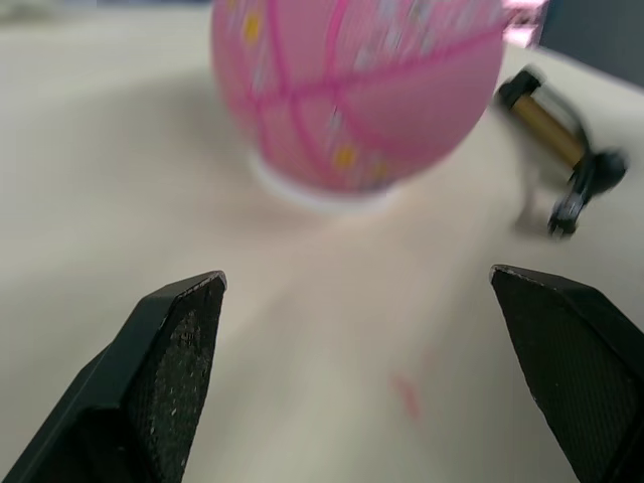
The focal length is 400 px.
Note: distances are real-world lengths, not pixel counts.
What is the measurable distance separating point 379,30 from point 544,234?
176 millimetres

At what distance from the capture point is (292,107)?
0.172 m

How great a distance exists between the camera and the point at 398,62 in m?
0.162

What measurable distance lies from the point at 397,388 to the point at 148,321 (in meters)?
0.119

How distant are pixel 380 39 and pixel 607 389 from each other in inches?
5.54

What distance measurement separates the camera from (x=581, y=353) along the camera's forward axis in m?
0.069

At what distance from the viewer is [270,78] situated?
0.165m

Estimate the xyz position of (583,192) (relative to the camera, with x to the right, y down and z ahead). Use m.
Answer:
(0.175, -0.030, 0.259)

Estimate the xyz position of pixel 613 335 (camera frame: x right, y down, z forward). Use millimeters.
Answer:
(48, 16, 63)

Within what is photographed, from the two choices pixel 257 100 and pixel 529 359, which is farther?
pixel 257 100

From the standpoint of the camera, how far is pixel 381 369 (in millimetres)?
163

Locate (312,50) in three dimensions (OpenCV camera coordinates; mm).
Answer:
(-2, -74, 157)

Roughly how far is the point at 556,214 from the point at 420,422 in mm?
174

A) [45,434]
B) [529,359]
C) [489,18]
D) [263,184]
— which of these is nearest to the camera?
[45,434]

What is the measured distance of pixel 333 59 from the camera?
0.159m

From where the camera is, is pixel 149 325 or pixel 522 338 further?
pixel 522 338

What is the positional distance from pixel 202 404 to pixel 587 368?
7.3 centimetres

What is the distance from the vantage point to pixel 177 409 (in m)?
0.069

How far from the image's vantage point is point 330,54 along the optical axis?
158mm

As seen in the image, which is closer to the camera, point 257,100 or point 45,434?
point 45,434

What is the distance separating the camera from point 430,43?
161 millimetres

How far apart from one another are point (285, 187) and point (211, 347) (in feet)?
0.522

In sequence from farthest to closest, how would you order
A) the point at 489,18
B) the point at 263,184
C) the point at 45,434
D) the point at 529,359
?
1. the point at 263,184
2. the point at 489,18
3. the point at 529,359
4. the point at 45,434
